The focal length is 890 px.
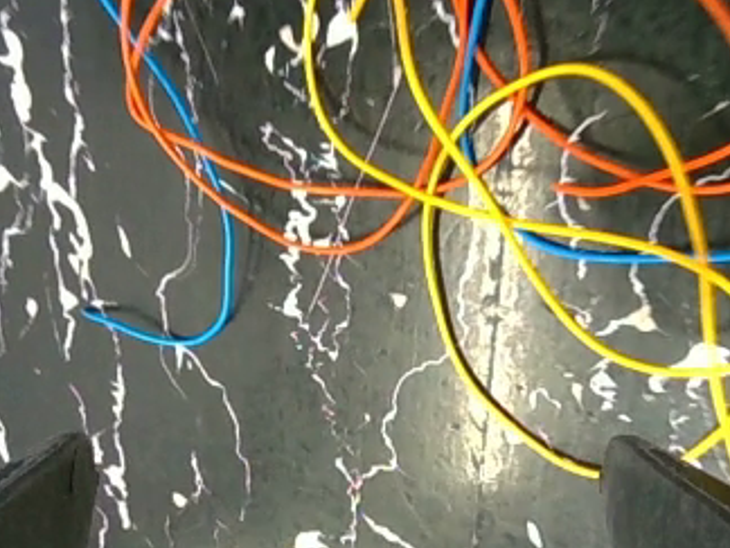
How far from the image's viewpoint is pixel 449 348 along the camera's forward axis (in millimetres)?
243

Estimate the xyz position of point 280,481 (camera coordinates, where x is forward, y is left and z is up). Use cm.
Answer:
(28.8, 2.8, -6.9)

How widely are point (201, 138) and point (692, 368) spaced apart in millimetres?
154

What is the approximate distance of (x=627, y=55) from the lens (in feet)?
0.665

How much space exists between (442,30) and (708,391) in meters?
0.109

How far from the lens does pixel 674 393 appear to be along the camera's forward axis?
0.709ft

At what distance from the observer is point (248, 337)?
0.279m

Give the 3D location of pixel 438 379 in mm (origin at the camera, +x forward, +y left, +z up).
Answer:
(248, -21, -30)

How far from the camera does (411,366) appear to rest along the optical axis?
252 millimetres

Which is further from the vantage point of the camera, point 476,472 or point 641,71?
point 476,472

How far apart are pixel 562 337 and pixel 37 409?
216 millimetres

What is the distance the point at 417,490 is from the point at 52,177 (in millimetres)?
162

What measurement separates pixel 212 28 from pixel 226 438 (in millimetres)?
131

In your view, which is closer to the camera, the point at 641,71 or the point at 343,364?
the point at 641,71

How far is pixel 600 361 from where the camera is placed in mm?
224

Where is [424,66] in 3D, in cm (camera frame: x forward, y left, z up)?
(22.7, -1.5, 5.2)

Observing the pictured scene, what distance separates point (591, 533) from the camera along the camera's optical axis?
0.237 m

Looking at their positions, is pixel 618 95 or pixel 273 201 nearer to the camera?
pixel 618 95

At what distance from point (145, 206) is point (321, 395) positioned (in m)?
0.083

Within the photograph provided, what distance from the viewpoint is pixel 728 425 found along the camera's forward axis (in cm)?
20.7

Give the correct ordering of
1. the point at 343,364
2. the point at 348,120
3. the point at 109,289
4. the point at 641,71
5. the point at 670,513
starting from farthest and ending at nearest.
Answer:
1. the point at 109,289
2. the point at 343,364
3. the point at 348,120
4. the point at 641,71
5. the point at 670,513

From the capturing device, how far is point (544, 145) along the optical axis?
0.217 meters

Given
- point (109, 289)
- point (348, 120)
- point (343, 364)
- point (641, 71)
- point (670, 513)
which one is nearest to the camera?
point (670, 513)
